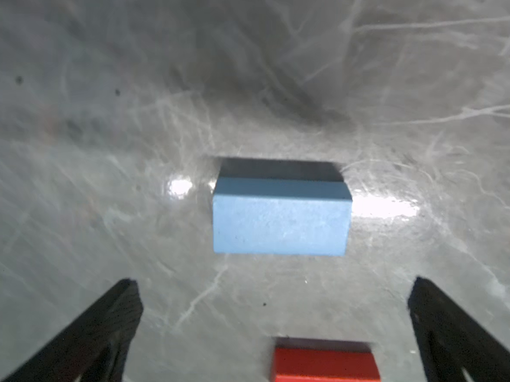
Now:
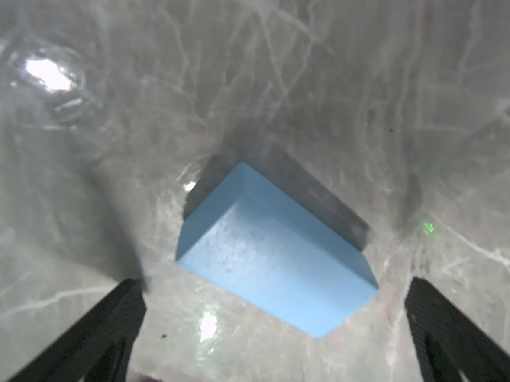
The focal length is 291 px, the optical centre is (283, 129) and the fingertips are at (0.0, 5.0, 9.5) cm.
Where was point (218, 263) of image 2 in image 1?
[235, 239]
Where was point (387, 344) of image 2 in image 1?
[441, 235]
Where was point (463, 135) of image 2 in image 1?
[338, 63]
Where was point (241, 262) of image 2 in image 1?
[245, 232]
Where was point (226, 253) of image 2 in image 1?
[232, 231]
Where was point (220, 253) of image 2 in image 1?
[229, 233]
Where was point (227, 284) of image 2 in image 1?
[261, 249]
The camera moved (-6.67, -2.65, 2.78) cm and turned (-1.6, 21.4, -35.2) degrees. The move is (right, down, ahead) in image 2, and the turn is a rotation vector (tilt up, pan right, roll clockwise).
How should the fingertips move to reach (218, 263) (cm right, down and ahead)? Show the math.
Match in image 1: (235, 239)
Lens distortion: small
Without the rotation = (235, 239) rotated by (1.6, -21.4, 35.2) degrees = (51, 157)
Shift in x = 51 - 218 = -167 px
Pixels from centre = 51 - 283 = -232 px
Depth = (focal length * move right - pixels from centre * move ahead) / shift = (291 * (-6.67) - (-232) * 2.78) / (-167) = (-1940.97 - (-644.96)) / (-167) = -1296.01 / (-167) = 7.8 cm
Right of the camera ~ -1.7 cm
Down from the camera ~ 3.4 cm
From the fingertips = (right, down, depth) - fingertips = (-1.7, 3.4, 7.8) - (0.0, 5.0, 9.5) = (-1.7, -1.6, -1.7) cm
Would closing now pinch that exact spot? no
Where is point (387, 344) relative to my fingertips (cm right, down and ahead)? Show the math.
Match in image 1: (441, 235)
Lens distortion: small
Without the rotation = (441, 235) rotated by (1.6, -21.4, 35.2) degrees = (248, 253)
Shift in x = 248 - 387 = -139 px
Pixels from centre = 248 - 283 = -35 px
Depth = (focal length * move right - pixels from centre * move ahead) / shift = (291 * (-6.67) - (-35) * 2.78) / (-139) = (-1940.97 - (-97.3)) / (-139) = -1843.67 / (-139) = 13.3 cm
Right of the camera ~ 4.7 cm
Down from the camera ~ 9.3 cm
From the fingertips = (right, down, depth) - fingertips = (4.7, 9.3, 13.3) - (0.0, 5.0, 9.5) = (4.7, 4.3, 3.8) cm
Would closing now pinch that exact spot? no
